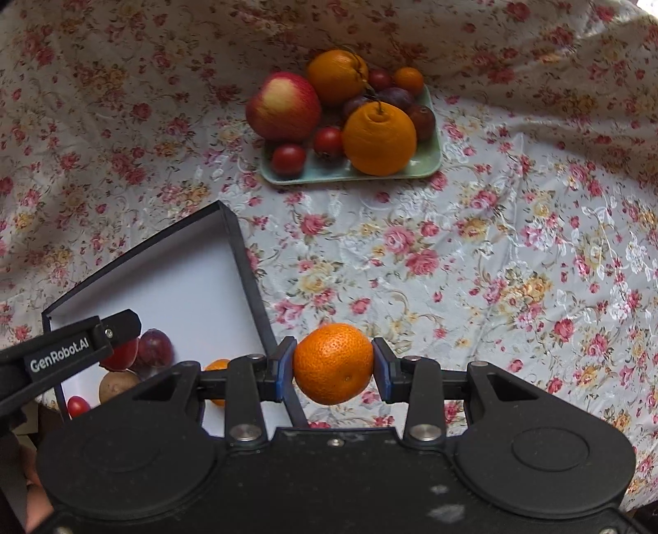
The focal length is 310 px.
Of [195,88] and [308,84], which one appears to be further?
[195,88]

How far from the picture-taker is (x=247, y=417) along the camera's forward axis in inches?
2.41

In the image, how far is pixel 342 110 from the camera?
0.29 meters

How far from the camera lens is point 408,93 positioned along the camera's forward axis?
0.913ft

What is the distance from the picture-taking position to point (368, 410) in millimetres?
238

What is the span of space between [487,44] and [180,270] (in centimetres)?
40.0

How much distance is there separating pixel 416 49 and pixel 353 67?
0.274ft

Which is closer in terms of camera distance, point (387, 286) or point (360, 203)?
point (387, 286)

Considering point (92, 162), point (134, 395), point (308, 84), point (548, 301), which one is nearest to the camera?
point (134, 395)

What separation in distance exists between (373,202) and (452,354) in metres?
0.16

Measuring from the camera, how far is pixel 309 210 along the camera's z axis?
11.42 inches

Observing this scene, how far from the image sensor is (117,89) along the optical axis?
244 millimetres

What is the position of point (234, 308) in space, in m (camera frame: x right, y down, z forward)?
(-0.095, 0.035, 0.269)

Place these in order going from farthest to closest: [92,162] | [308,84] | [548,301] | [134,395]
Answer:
[92,162] → [308,84] → [548,301] → [134,395]

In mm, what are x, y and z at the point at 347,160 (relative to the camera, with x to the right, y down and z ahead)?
(10, -111, 298)

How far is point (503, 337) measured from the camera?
0.779ft

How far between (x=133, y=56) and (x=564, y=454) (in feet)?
1.42

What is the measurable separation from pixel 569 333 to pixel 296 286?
0.27 metres

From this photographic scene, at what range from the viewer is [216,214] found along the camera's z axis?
26.5 cm

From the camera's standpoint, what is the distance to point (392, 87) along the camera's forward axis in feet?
0.92

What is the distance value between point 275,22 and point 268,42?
0.087 feet

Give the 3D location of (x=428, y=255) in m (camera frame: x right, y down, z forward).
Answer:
(0.080, -0.013, 0.263)

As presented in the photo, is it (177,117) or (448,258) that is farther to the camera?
(177,117)
